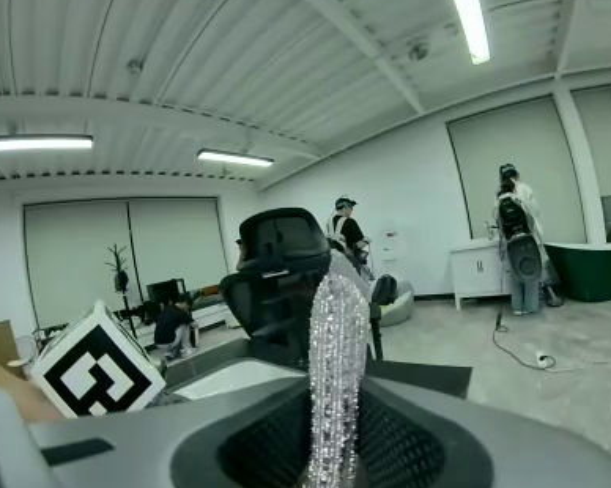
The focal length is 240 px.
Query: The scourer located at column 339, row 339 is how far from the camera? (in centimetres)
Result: Estimated at 8.6cm.
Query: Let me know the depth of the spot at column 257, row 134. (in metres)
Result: Around 3.119m.
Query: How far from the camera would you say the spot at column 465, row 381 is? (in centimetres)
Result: Estimated at 30.6cm.
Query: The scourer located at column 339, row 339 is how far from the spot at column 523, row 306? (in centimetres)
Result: About 282.2cm.
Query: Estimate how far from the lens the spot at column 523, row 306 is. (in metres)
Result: About 1.768m from the camera.
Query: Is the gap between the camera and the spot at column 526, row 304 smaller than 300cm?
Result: yep
